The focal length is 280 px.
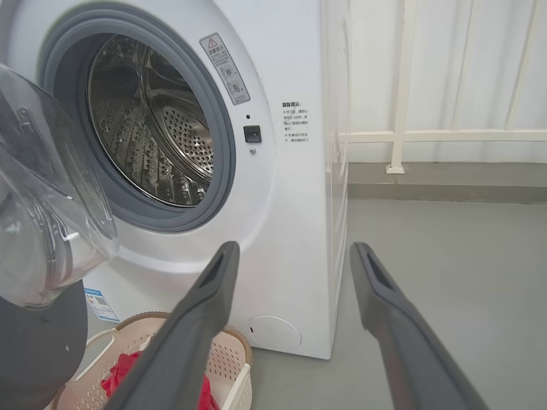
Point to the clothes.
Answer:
[118, 375]

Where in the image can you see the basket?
(232, 369)

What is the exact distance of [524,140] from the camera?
1.039 meters

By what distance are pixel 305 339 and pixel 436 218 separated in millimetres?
755

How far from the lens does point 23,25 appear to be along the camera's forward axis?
400 millimetres

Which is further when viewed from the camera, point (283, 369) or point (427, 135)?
point (427, 135)

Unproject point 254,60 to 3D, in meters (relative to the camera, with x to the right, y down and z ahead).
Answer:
(-0.020, -0.158, 0.319)

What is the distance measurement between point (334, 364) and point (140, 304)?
0.433 metres

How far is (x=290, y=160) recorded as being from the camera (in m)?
0.357

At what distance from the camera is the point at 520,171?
1.075 metres

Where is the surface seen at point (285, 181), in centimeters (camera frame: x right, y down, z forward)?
(1.6, -3.1, 37.2)

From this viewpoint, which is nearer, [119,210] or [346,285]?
[119,210]

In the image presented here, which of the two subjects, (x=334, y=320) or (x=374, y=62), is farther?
(x=374, y=62)

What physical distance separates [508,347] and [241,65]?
2.312ft

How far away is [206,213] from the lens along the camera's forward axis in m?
0.456

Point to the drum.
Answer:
[149, 131]

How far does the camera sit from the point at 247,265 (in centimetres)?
45.9

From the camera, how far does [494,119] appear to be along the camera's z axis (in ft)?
3.539

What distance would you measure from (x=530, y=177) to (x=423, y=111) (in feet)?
1.589

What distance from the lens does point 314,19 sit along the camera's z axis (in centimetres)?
28.8

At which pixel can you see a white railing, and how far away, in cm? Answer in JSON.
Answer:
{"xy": [406, 137], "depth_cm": 114.5}
